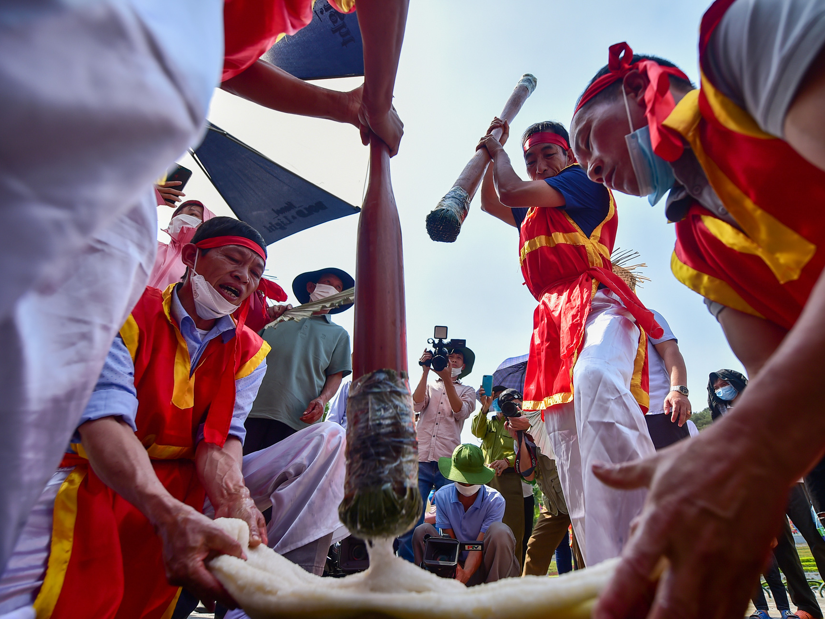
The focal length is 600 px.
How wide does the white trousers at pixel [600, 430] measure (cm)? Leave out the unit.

34

